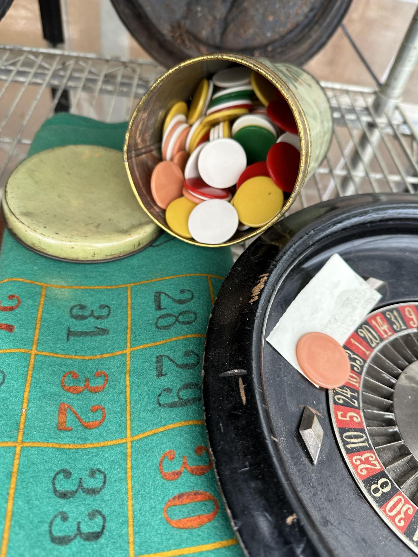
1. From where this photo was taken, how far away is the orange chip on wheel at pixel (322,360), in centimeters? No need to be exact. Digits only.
27
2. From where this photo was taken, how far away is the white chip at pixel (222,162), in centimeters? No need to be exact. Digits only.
34
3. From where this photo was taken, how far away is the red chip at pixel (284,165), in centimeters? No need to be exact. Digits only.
32
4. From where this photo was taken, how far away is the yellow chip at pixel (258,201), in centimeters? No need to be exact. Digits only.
32
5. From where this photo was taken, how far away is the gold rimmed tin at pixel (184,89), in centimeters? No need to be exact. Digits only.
34
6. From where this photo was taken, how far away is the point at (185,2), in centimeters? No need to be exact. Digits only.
42
